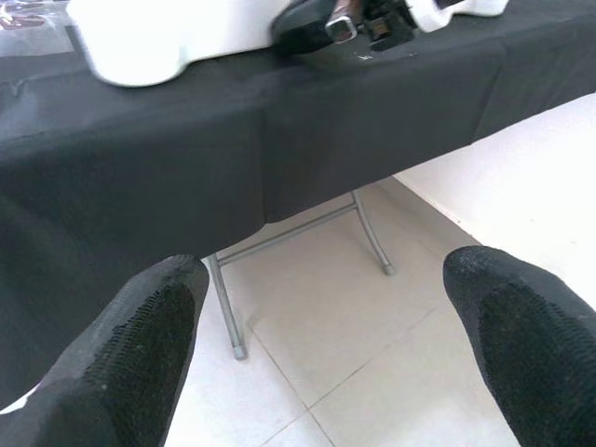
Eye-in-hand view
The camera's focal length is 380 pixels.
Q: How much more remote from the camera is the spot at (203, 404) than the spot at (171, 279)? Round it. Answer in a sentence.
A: It's 28 inches deeper.
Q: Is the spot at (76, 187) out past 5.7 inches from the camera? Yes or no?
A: Yes.
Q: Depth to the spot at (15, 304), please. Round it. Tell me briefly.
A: 10 inches from the camera.
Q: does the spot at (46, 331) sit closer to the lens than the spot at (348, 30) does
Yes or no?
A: No.
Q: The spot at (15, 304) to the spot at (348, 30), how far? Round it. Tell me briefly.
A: Just about 11 inches.
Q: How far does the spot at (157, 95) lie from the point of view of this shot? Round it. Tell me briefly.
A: Approximately 10 inches.
